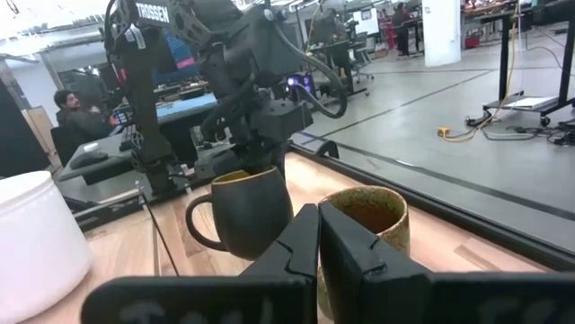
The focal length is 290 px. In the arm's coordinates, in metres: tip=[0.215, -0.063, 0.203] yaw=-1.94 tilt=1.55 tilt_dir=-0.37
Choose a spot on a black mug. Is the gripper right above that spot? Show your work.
Black mug: pixel (252, 211)
Spot straight below the gripper: below the picture
Gap right in the picture ≈ -0.071 m
Gap up in the picture ≈ 0.197 m
Picture right, in the arm's axes = (cos(yaw), sin(yaw)) = (cos(-1.94), sin(-1.94)) = (-0.361, -0.933)
Picture up, in the arm's axes = (-sin(yaw), cos(yaw)) = (0.933, -0.361)
Move = gap right · picture right + gap up · picture up = -0.071 · (-0.361, -0.933) + 0.197 · (0.933, -0.361) = (0.209, -0.005) m
Target = tip + move = (0.215, -0.063) + (0.209, -0.005) = (0.424, -0.068) m
Distance to move = √(0.209² + (-0.005)²) = 0.209 m
Lined up (within 0.02 m)? 0.209 ≥ 0.02, so no
